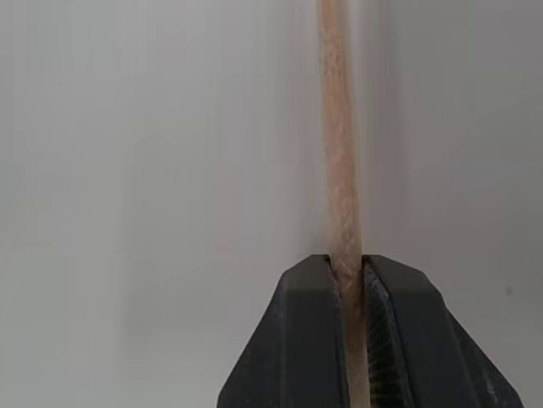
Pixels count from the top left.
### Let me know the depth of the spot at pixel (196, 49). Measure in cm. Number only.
11.4

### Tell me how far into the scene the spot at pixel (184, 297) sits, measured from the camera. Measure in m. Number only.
0.108

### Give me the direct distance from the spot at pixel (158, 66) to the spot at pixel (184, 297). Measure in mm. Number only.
46

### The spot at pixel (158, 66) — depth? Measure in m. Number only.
0.114

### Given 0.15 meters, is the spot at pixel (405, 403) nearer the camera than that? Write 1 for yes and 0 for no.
1

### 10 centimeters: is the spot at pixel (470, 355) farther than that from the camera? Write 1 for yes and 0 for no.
0

